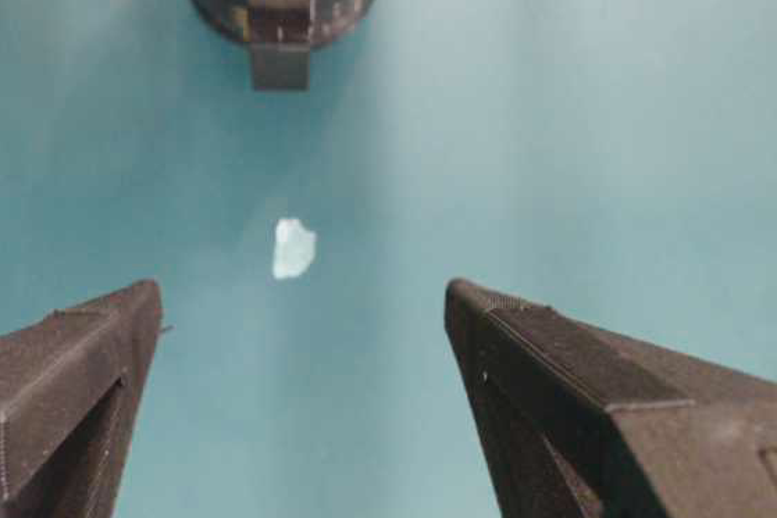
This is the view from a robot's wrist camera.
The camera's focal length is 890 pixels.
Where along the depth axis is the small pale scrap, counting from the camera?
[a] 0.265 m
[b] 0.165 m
[a]
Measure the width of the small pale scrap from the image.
0.012 m
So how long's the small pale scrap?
0.018 m
